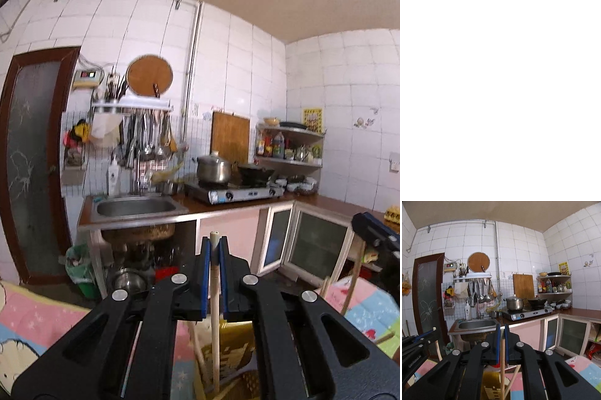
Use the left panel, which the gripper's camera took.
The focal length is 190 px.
**I'm trying to tell which is farther from the camera, the yellow slatted holder at [239, 351] or point [244, 151].**
Point [244, 151]

**Depth of the pot at [214, 169] from the viewer in centimetres?**
121.9 cm

**Please estimate how far the steel sink at [136, 208] lies from the pot at [214, 169]. Answer in centimetres.**
54.8 cm

**between point [77, 245] and point [183, 292] which is further from camera**
Point [77, 245]

**Estimate how far from the lens the steel sink at [136, 208] is. Answer in centimetres.**
103.6 cm

**Does point [283, 251] appear deeper in the image than point [236, 283]?**
Yes

